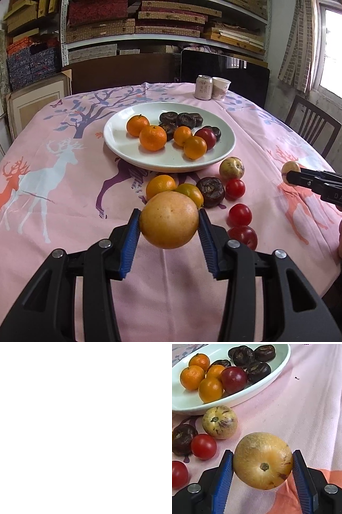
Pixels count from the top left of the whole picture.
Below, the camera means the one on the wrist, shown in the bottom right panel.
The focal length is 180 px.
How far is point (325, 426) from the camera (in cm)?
18.9
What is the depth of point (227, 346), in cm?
39.7
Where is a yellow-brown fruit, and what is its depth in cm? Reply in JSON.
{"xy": [263, 461], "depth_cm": 11.0}
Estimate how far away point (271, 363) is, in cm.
30.6
